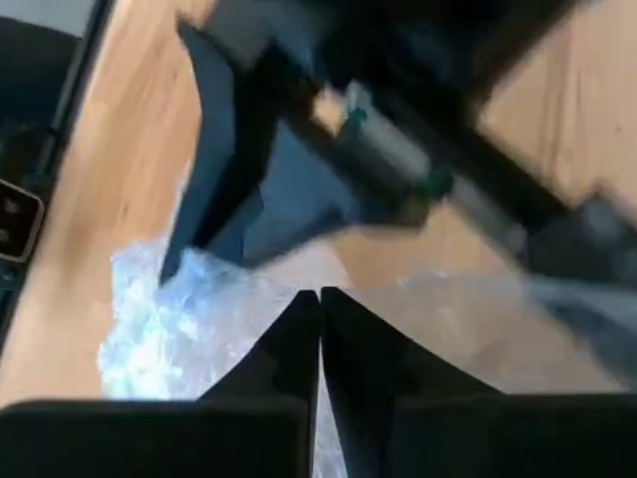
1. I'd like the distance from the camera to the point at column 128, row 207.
10.5 in
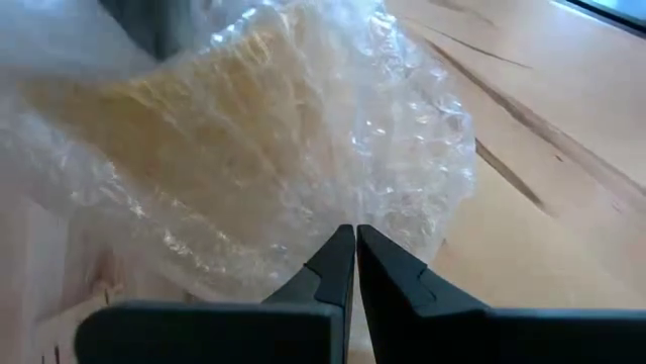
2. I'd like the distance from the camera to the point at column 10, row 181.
6.6 in
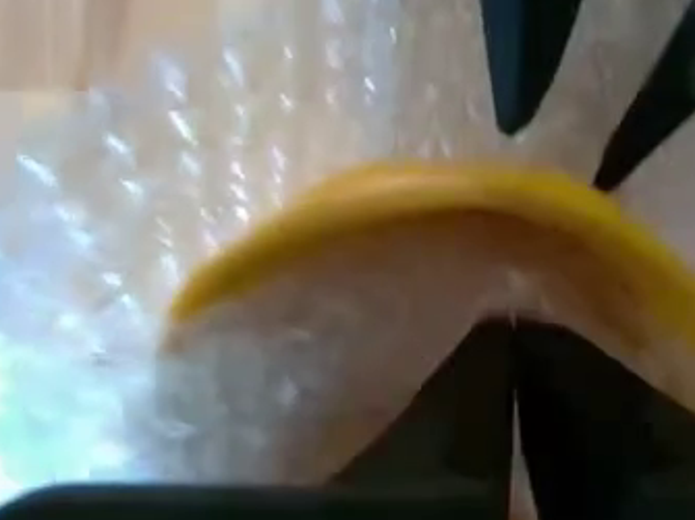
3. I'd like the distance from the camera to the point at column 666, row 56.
4.5 in
